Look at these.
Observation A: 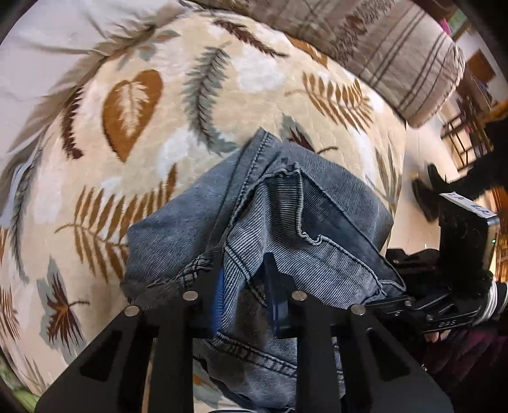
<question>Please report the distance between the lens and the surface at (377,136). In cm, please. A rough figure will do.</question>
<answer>Around 26 cm</answer>
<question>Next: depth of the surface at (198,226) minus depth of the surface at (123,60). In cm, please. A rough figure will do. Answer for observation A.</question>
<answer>Around -7 cm</answer>
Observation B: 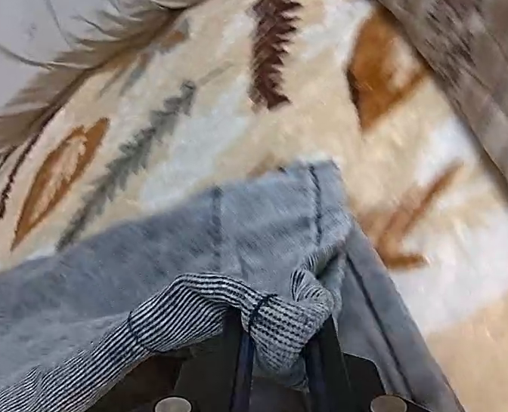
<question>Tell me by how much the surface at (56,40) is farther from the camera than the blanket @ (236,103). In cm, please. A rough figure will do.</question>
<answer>Around 15 cm</answer>
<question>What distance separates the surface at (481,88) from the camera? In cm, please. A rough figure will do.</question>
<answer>Around 21 cm</answer>
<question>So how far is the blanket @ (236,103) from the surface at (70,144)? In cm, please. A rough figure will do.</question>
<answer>Around 24 cm</answer>
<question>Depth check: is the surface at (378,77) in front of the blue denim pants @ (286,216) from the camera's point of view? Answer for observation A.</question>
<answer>No</answer>
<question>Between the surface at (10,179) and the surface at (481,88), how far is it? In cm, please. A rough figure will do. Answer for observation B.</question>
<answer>Around 55 cm</answer>
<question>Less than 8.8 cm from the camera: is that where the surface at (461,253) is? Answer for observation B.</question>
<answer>No</answer>
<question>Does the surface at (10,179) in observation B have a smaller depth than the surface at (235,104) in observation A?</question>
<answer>No</answer>
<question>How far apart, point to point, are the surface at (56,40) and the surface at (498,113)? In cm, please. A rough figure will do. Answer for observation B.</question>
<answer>Around 52 cm</answer>
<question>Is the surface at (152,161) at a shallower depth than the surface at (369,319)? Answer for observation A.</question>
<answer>No</answer>
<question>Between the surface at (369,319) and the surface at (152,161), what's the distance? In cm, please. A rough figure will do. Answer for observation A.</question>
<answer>Around 24 cm</answer>
